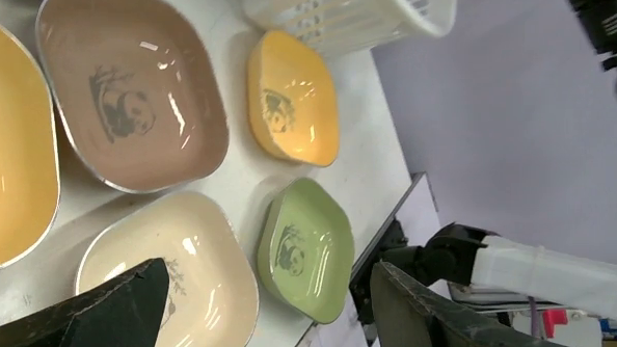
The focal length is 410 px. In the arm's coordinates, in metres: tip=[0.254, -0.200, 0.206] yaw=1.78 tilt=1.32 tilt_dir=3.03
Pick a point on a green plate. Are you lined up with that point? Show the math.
Green plate: pixel (306, 245)
Spot straight below the gripper: (49, 298)
Gap right in the image ≈ 0.276 m
Gap up in the image ≈ 0.087 m
Image right, in the arm's axes = (cos(yaw), sin(yaw)) = (cos(1.78), sin(1.78)) = (-0.208, 0.978)
Image up, in the arm's axes = (-sin(yaw), cos(yaw)) = (-0.978, -0.208)
Move = gap right · image right + gap up · image up = 0.276 · (-0.208, 0.978) + 0.087 · (-0.978, -0.208) = (-0.142, 0.252) m
Target = tip + move = (0.254, -0.200) + (-0.142, 0.252) = (0.112, 0.052) m
Distance to move = √((-0.142)² + 0.252²) = 0.289 m
Lined up (within 0.02 m)? 0.289 ≥ 0.02, so no
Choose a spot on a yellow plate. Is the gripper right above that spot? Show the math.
Yellow plate: pixel (6, 144)
Spot straight below the gripper: (49, 298)
Gap right in the image ≈ -0.045 m
Gap up in the image ≈ 0.088 m
Image right, in the arm's axes = (cos(yaw), sin(yaw)) = (cos(1.78), sin(1.78)) = (-0.208, 0.978)
Image up, in the arm's axes = (-sin(yaw), cos(yaw)) = (-0.978, -0.208)
Move = gap right · image right + gap up · image up = -0.045 · (-0.208, 0.978) + 0.088 · (-0.978, -0.208) = (-0.077, -0.062) m
Target = tip + move = (0.254, -0.200) + (-0.077, -0.062) = (0.177, -0.262) m
Distance to move = √((-0.077)² + (-0.062)²) = 0.099 m
Lined up (within 0.02 m)? 0.099 ≥ 0.02, so no
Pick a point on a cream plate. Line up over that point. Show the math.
Cream plate: pixel (210, 318)
Spot straight below the gripper: (49, 298)
Gap right in the image ≈ 0.138 m
Gap up in the image ≈ -0.005 m
Image right, in the arm's axes = (cos(yaw), sin(yaw)) = (cos(1.78), sin(1.78)) = (-0.208, 0.978)
Image up, in the arm's axes = (-sin(yaw), cos(yaw)) = (-0.978, -0.208)
Move = gap right · image right + gap up · image up = 0.138 · (-0.208, 0.978) + (-0.005) · (-0.978, -0.208) = (-0.024, 0.136) m
Target = tip + move = (0.254, -0.200) + (-0.024, 0.136) = (0.230, -0.064) m
Distance to move = √((-0.024)² + 0.136²) = 0.138 m
Already lined up (within 0.02 m)? 0.138 ≥ 0.02, so no
